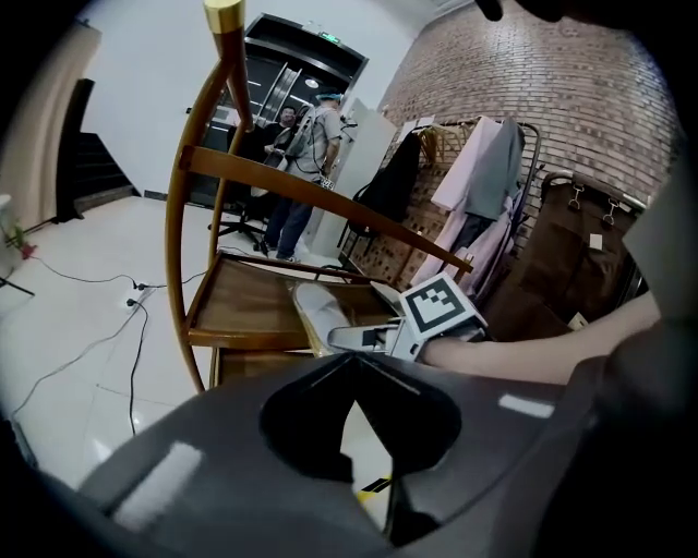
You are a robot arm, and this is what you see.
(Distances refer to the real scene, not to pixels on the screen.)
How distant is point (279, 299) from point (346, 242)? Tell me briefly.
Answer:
My estimate is 1660 mm.
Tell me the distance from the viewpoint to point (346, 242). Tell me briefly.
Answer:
Somewhere near 1939 mm.
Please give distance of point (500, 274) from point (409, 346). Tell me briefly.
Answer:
About 707 mm.
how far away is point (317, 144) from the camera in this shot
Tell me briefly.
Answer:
About 1074 mm from the camera.
